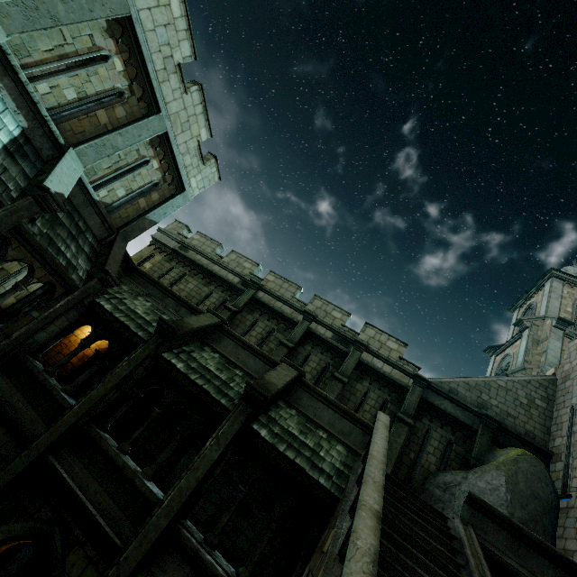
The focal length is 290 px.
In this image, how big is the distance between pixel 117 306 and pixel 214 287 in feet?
21.2

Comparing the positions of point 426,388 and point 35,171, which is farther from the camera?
point 426,388

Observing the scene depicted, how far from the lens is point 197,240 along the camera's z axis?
18.3 meters

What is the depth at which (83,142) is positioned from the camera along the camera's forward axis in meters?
8.95

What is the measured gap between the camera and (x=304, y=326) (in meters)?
14.3

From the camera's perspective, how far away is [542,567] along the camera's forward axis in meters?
6.85

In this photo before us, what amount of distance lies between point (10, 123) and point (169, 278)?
10021 millimetres

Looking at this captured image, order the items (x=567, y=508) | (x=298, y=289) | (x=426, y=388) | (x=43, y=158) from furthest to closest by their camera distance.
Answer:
(x=298, y=289) → (x=426, y=388) → (x=567, y=508) → (x=43, y=158)

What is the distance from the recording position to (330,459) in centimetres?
759

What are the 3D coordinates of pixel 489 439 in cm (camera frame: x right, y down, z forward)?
(776, 584, 1116)

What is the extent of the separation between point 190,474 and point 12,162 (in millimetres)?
8837

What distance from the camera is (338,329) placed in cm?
1410

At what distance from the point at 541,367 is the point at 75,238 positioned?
24.2 metres

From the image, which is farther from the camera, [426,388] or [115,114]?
[426,388]

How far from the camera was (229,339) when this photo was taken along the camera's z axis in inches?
418

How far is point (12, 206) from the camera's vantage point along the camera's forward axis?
23.3 feet

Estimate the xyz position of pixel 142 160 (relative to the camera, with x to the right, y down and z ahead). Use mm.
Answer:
(-5477, -4832, 10852)

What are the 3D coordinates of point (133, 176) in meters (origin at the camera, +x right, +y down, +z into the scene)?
(-5.84, -4.24, 10.90)

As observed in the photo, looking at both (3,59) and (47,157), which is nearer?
(3,59)

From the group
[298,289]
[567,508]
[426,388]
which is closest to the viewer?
[567,508]

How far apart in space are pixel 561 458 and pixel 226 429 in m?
12.1

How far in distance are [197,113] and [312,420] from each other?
483 inches

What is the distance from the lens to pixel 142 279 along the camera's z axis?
12.4 meters
